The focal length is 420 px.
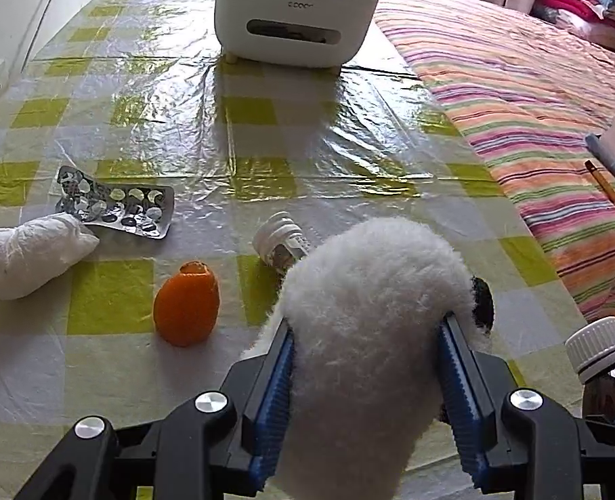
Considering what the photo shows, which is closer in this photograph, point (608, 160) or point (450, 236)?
point (450, 236)

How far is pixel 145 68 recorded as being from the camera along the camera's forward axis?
437 millimetres

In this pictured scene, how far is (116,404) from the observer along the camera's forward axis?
196 mm

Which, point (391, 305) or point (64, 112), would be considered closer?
point (391, 305)

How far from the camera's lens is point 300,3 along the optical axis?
0.410 meters

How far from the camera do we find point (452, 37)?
0.758m

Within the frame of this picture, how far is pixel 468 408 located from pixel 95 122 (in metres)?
0.395

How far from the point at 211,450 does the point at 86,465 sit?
0.025 m

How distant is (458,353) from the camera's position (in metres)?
0.095

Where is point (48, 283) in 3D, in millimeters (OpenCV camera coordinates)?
(-170, 25, 233)

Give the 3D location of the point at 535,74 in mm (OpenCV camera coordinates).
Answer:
(465, -362, 711)

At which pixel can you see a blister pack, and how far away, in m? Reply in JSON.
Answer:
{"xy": [118, 205], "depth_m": 0.284}

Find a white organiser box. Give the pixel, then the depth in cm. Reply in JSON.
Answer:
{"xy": [294, 15], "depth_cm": 42.2}

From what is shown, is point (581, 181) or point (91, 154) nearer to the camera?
point (91, 154)

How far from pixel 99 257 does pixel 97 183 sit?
0.056 meters

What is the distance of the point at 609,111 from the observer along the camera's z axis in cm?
71.6

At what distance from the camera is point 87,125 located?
0.346 m

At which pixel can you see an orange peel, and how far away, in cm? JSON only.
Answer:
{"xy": [187, 307], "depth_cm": 22.0}

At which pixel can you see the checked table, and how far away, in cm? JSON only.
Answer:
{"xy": [30, 368], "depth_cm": 19.4}

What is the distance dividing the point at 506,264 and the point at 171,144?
30.9 centimetres

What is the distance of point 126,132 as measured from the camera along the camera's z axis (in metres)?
0.349

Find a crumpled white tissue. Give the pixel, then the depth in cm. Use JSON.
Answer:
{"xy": [30, 253], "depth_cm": 21.2}

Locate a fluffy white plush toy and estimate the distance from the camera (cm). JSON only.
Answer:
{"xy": [369, 334], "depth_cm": 10.6}
